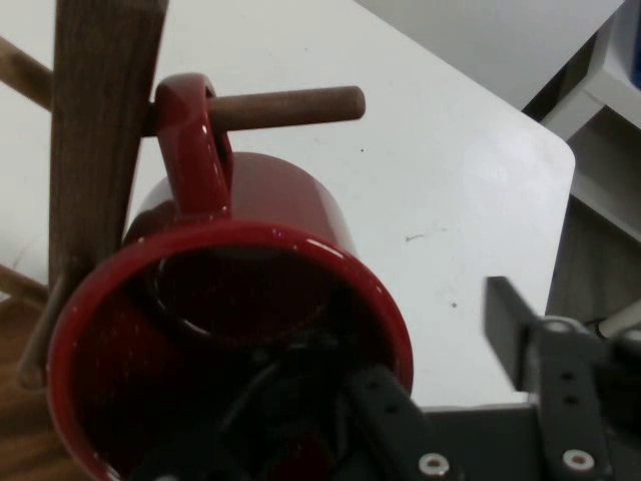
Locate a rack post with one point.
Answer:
(101, 131)
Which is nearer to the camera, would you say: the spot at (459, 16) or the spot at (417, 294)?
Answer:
The spot at (417, 294).
